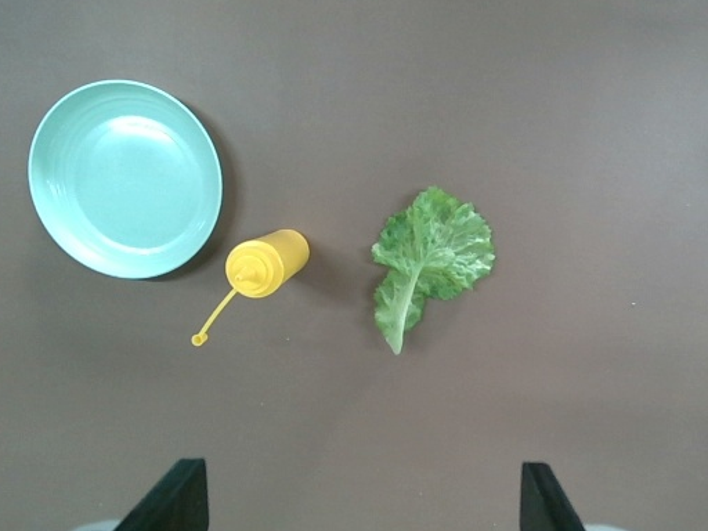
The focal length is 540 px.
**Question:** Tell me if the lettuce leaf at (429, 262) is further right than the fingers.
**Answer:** Yes

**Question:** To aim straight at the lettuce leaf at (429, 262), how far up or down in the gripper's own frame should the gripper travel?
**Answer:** Up 1.3 in

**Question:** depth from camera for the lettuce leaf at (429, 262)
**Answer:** About 21.9 in

